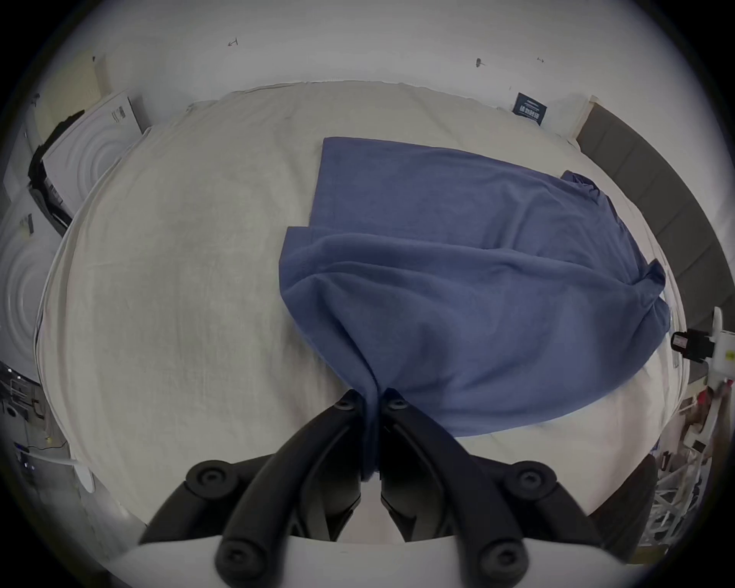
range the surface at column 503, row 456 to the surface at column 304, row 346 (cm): 15
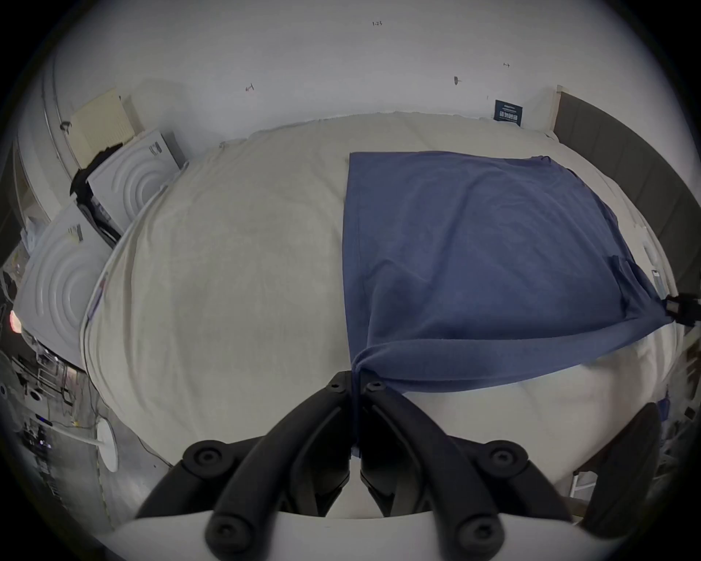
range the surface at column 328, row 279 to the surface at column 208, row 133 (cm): 132
